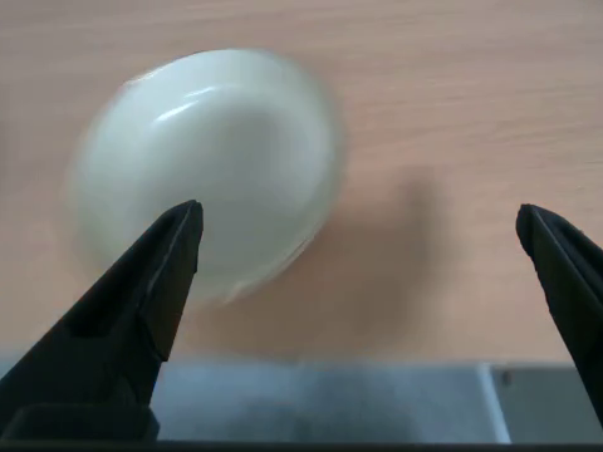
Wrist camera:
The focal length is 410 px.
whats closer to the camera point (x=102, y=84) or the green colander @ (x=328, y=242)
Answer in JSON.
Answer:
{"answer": null}
Tell me which of point (x=526, y=408) and the dish @ (x=210, y=163) is more distant from the lens. Answer in JSON.
Answer:
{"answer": "dish @ (x=210, y=163)"}
